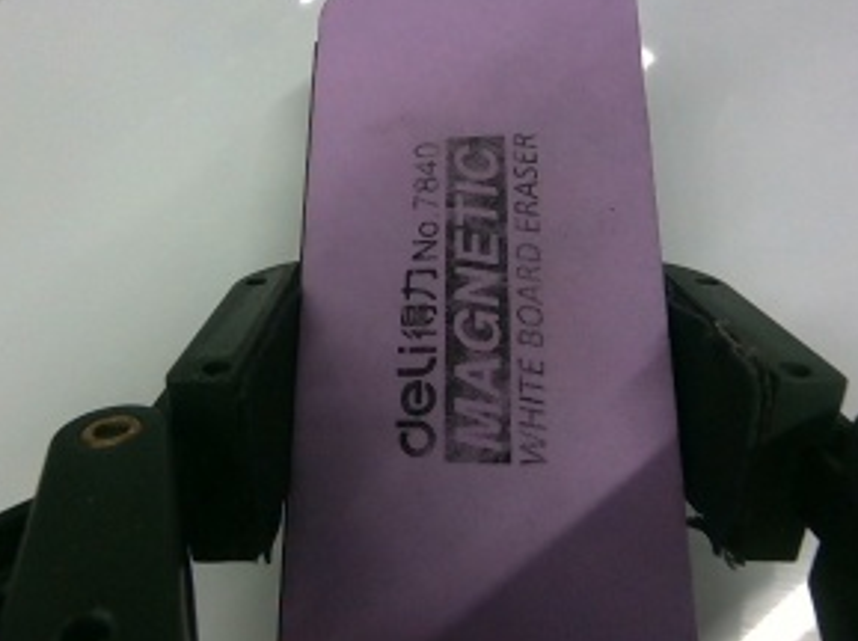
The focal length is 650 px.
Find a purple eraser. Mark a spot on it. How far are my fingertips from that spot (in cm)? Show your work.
Where the fingertips would meet: pixel (467, 334), depth: about 11.4 cm
Purple eraser: pixel (485, 520), depth: about 7.5 cm
Ahead = object depth - fingertip depth = 7.5 - 11.4 = -3.9 cm
Right of the fingertips: about -0.1 cm
Down from the fingertips: about 1.9 cm
Distance = sqrt(ahead^2 + right^2 + down^2) = sqrt((-3.9)^2 + (-0.1)^2 + 1.9^2) = 4.3 cm
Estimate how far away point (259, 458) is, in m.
0.07
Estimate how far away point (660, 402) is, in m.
0.08
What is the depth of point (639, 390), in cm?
7.7
